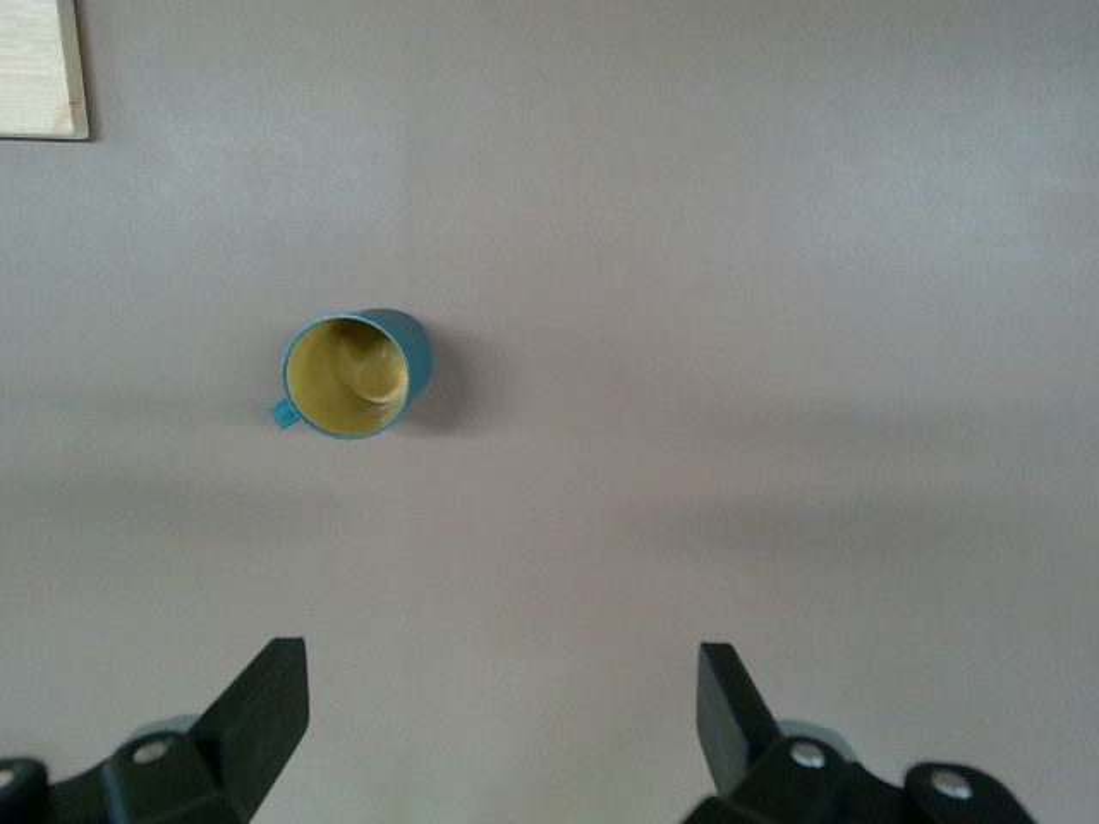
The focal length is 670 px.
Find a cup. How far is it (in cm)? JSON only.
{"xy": [356, 368], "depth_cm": 51.0}
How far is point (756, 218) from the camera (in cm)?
49.2
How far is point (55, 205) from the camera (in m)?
0.494
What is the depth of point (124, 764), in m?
0.101
